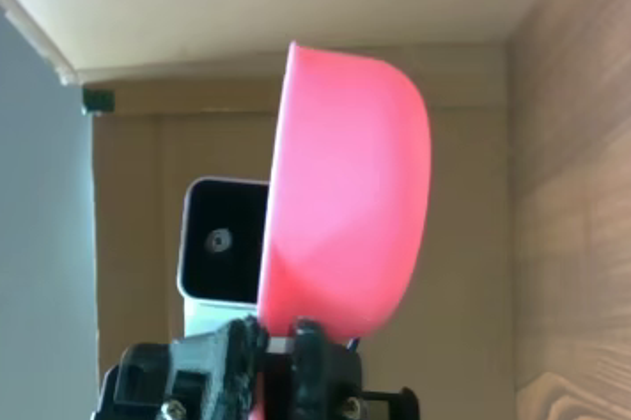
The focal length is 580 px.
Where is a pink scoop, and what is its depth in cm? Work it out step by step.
Location: (350, 186)
Edges: (269, 188), (426, 208)
Span in the image = √((426 − 269)² + (208 − 188)²) = 158 px
Actual span ≈ 3.4 cm
Distance = focal length × actual span ÷ span in the image = 580 × 3.4 ÷ 158 = 12.5 cm
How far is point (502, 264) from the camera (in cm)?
95.8
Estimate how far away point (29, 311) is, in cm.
234.7
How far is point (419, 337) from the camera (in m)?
0.97
